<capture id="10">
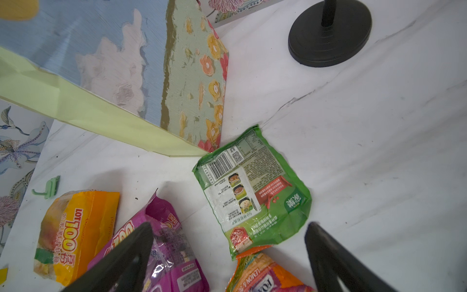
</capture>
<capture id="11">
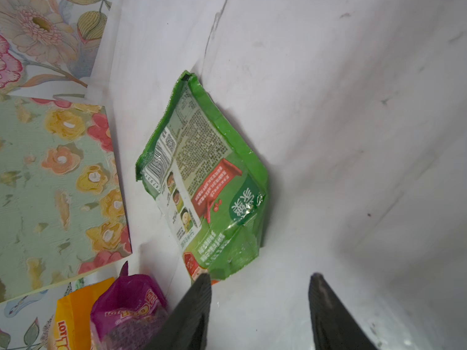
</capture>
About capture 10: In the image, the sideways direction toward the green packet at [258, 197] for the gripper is right.
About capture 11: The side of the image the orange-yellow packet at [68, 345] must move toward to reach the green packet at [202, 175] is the right.
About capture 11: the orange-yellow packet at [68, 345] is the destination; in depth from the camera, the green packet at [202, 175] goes farther
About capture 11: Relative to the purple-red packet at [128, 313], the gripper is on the right.
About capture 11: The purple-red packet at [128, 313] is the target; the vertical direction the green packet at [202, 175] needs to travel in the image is down.
